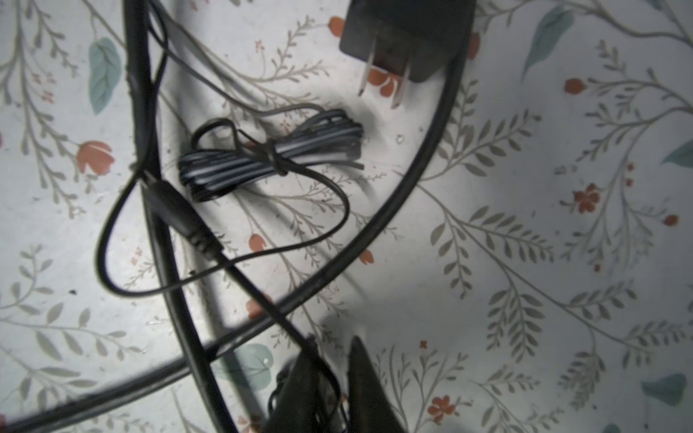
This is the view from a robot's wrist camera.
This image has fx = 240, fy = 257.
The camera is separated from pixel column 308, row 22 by 0.089 metres.
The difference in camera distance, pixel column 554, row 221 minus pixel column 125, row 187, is 0.029 metres.
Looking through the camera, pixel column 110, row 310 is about 0.092 metres away.
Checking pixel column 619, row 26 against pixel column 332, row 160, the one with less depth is pixel column 332, row 160.
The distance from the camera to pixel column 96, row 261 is 0.086 metres.
